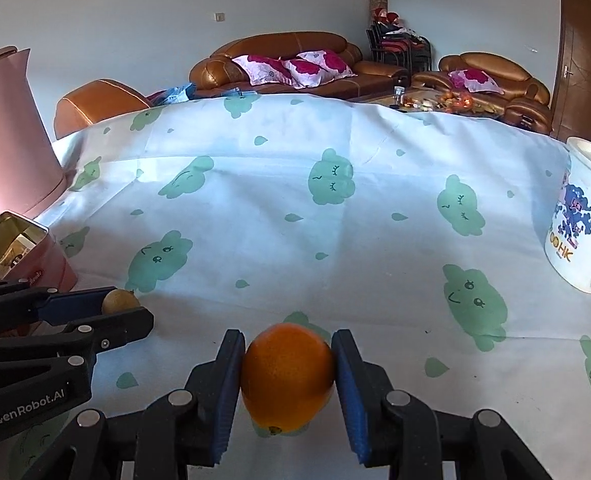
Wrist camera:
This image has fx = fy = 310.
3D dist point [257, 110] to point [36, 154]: 0.289 m.
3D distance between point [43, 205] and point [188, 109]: 0.228 m.
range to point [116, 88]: 1.112 m.
